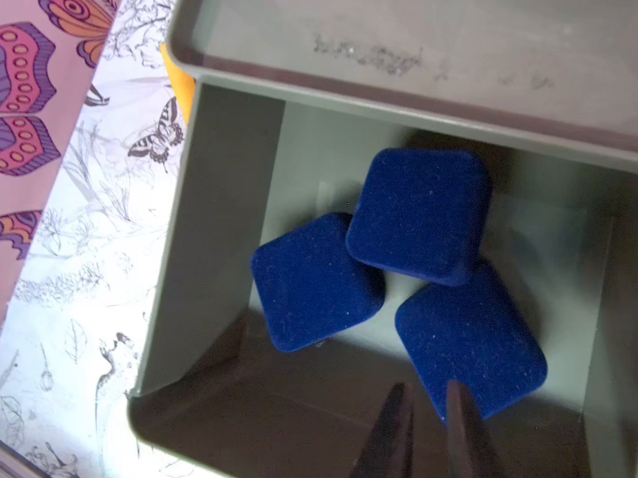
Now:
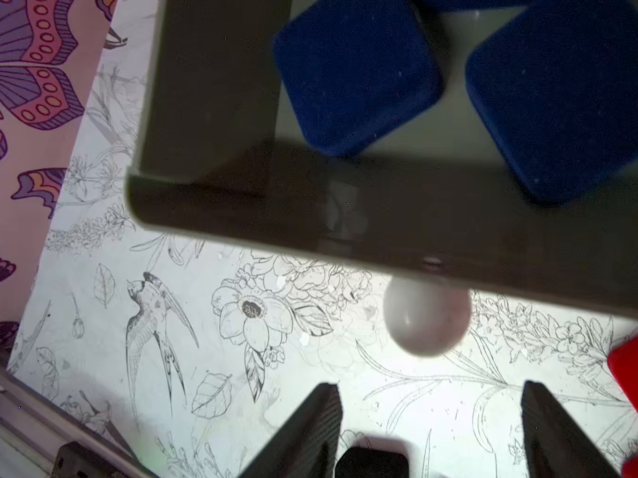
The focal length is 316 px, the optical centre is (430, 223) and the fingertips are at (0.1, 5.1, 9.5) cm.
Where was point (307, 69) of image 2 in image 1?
[277, 291]
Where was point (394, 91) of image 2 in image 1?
[341, 323]
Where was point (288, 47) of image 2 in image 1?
[263, 267]
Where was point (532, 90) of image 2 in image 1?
[440, 351]
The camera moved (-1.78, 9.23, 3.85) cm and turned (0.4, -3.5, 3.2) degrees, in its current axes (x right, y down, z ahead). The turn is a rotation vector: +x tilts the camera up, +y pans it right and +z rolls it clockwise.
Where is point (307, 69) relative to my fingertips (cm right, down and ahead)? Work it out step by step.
Match in image 1: (277, 291)
Lens distortion: small
Without the rotation = (277, 291) rotated by (-0.4, 3.5, -3.2) degrees = (304, 299)
Shift in y = 299 - 69 = 230 px
Pixels from centre = 299 - 223 = 76 px
Depth = (focal length × move down - pixels from centre × move ahead) / shift = (316 × 9.23 - 76 × 3.85) / 230 = (2916.68 - 292.6) / 230 = 2624.08 / 230 = 11.4 cm
Right of the camera ≈ -4.4 cm
Down from the camera ≈ -5.2 cm
From the fingertips = (right, down, depth) - fingertips = (-4.4, -5.2, 11.4) - (0.1, 5.1, 9.5) = (-4.5, -10.3, 1.9) cm
Between the fingers? no
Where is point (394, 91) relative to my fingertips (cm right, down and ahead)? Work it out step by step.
Match in image 1: (341, 323)
Lens distortion: small
Without the rotation = (341, 323) rotated by (-0.4, 3.5, -3.2) degrees = (367, 328)
Shift in y = 328 - 91 = 237 px
Pixels from centre = 328 - 223 = 105 px
Depth = (focal length × move down - pixels from centre × move ahead) / shift = (316 × 9.23 - 105 × 3.85) / 237 = (2916.68 - 404.25) / 237 = 2512.43 / 237 = 10.6 cm
Right of the camera ≈ -1.2 cm
Down from the camera ≈ -4.1 cm
From the fingertips = (right, down, depth) - fingertips = (-1.2, -4.1, 10.6) - (0.1, 5.1, 9.5) = (-1.3, -9.2, 1.1) cm
Between the fingers? no
